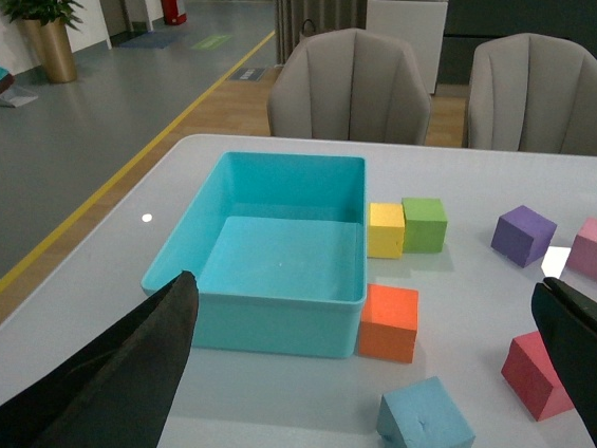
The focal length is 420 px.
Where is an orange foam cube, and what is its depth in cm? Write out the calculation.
Position in the image: (390, 321)
Edge pixels: (384, 359), (394, 288)
Size in the image = sqrt((394 - 384)^2 + (359 - 288)^2) = 72 px
Real size: about 8.0 cm
Distance from the camera = focal length * real size / size in the image = 420 * 8.0 / 72 = 46.7 cm
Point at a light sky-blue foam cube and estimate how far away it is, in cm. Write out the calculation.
Position in the image: (426, 417)
Edge pixels: (378, 412), (461, 412)
Size in the image = 461 - 378 = 83 px
Real size: about 7.3 cm
Distance from the camera = focal length * real size / size in the image = 420 * 7.3 / 83 = 36.9 cm
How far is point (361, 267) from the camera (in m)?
0.490
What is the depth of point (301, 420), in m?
0.422
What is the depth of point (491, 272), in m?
0.607
